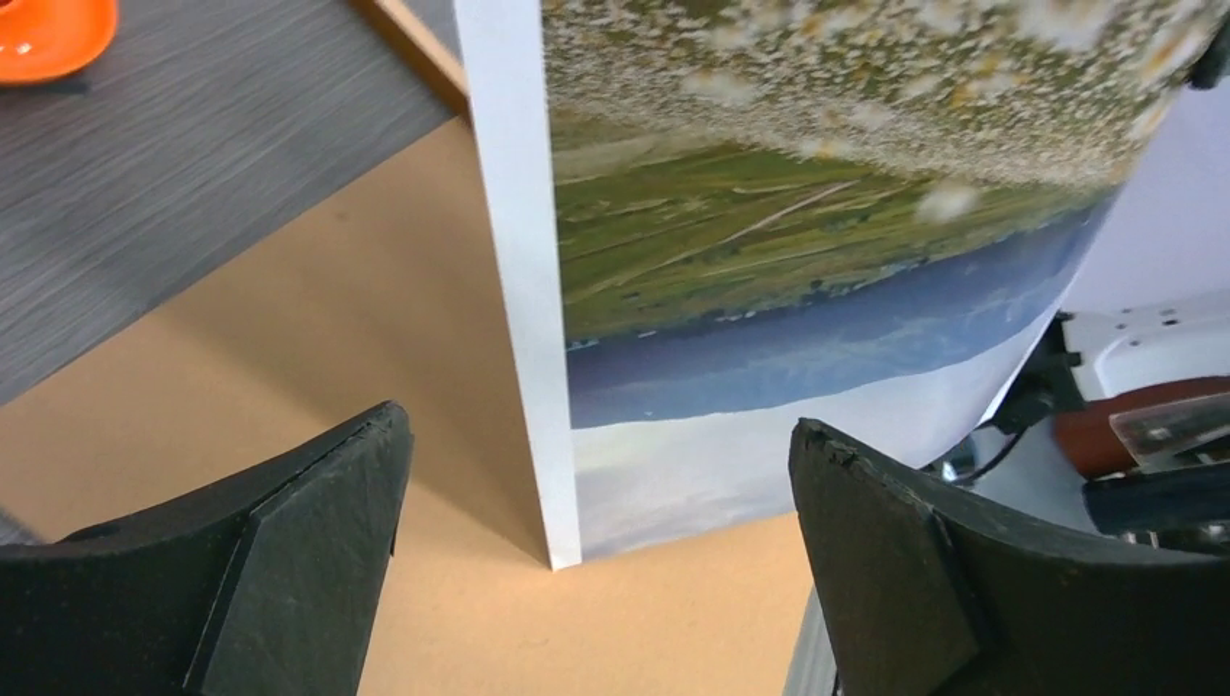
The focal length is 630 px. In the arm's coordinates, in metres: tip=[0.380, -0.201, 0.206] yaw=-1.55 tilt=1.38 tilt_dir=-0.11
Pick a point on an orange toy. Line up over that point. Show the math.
Orange toy: at (57, 32)
Spot straight below the gripper: (374, 541)
Gap right in the picture ≈ -0.174 m
Gap up in the picture ≈ 0.191 m
Picture right, in the arm's axes = (cos(yaw), sin(yaw)) = (cos(-1.55), sin(-1.55)) = (0.021, -1.000)
Picture up, in the arm's axes = (-sin(yaw), cos(yaw)) = (1.000, 0.021)
Move = gap right × picture right + gap up × picture up = -0.174 × (0.021, -1.000) + 0.191 × (1.000, 0.021) = (0.187, 0.178) m
Goal = tip + move = (0.380, -0.201) + (0.187, 0.178) = (0.567, -0.023) m
Length of the move = √(0.187² + 0.178²) = 0.258 m
Already lined up (within 0.02 m)? 0.258 ≥ 0.02, so no
